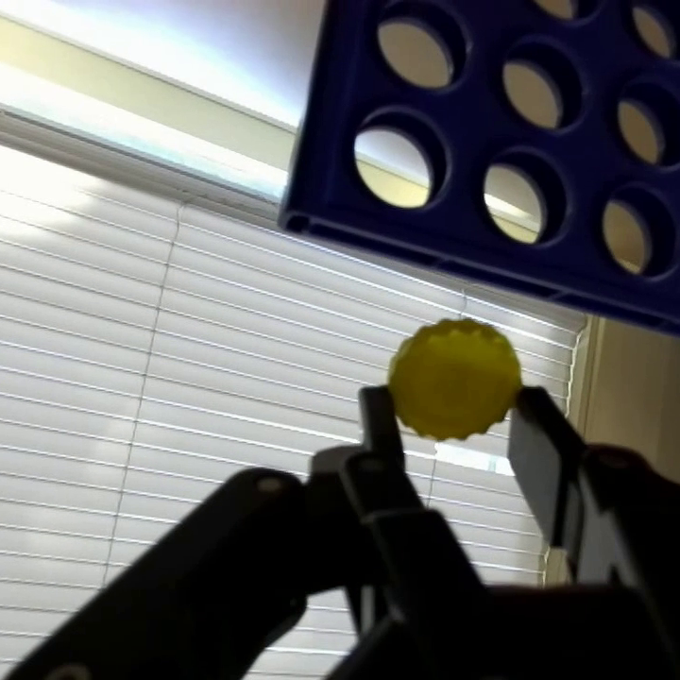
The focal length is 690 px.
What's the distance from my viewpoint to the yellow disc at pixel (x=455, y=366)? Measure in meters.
0.160

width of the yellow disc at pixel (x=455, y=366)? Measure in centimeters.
3.0

